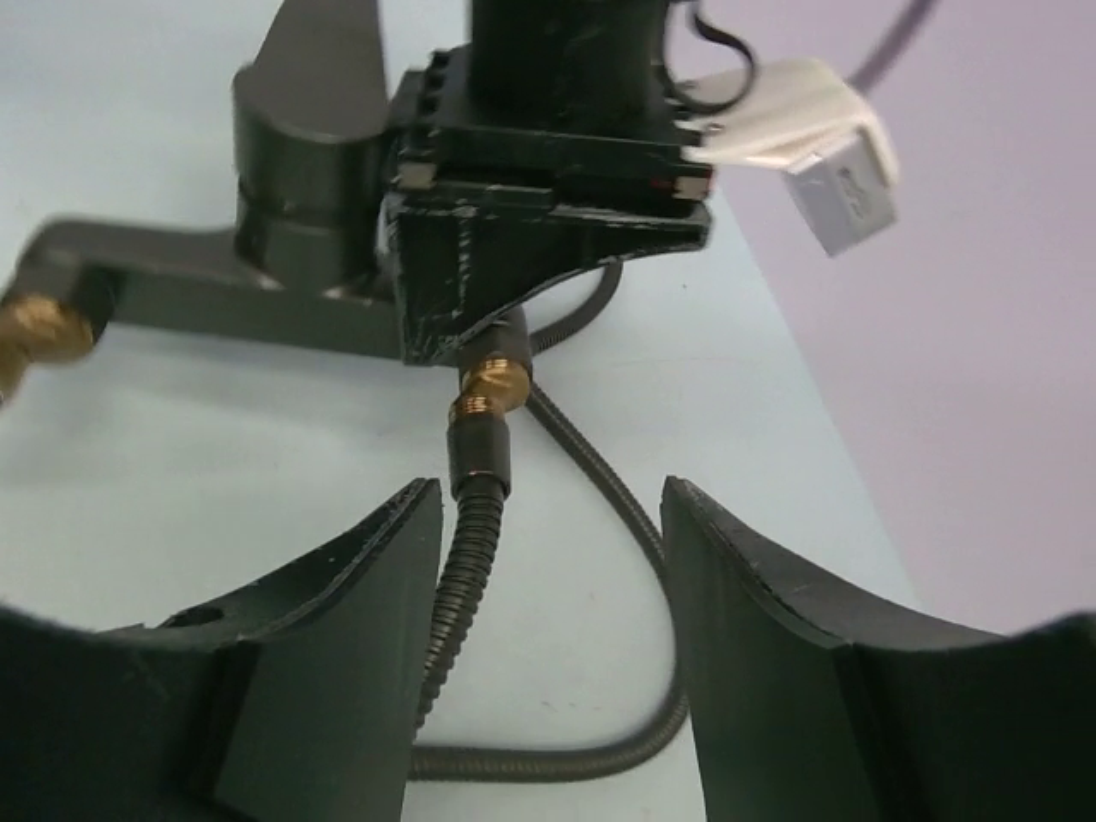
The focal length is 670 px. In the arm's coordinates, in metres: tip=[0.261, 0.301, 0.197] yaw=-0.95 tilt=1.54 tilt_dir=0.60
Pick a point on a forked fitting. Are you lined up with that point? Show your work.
Forked fitting: pixel (43, 329)
Going straight down, the gripper lands at: (300, 674)
Offset right in the image ≈ -0.117 m
Offset up in the image ≈ 0.064 m
Image right, in the arm's axes = (cos(yaw), sin(yaw)) = (cos(-0.95), sin(-0.95)) = (0.582, -0.813)
Image up, in the arm's axes = (-sin(yaw), cos(yaw)) = (0.813, 0.582)
Move = offset right · image right + offset up · image up = -0.117 · (0.582, -0.813) + 0.064 · (0.813, 0.582) = (-0.016, 0.132) m
Target = tip + move = (0.261, 0.301) + (-0.016, 0.132) = (0.245, 0.433) m
Length of the move = √((-0.016)² + 0.132²) = 0.133 m
Lined up (within 0.02 m)? 0.133 ≥ 0.02, so no
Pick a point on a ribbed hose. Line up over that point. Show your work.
Ribbed hose: pixel (435, 762)
Going straight down, the gripper lands at: (300, 674)
Offset right in the image ≈ 0.060 m
Offset up in the image ≈ -0.027 m
Image right, in the arm's axes = (cos(yaw), sin(yaw)) = (cos(-0.95), sin(-0.95)) = (0.582, -0.813)
Image up, in the arm's axes = (-sin(yaw), cos(yaw)) = (0.813, 0.582)
Move = offset right · image right + offset up · image up = 0.060 · (0.582, -0.813) + (-0.027) · (0.813, 0.582) = (0.013, -0.064) m
Target = tip + move = (0.261, 0.301) + (0.013, -0.064) = (0.274, 0.237) m
Length of the move = √(0.013² + (-0.064)²) = 0.065 m
Lined up before moving (within 0.02 m)? 0.065 ≥ 0.02, so no
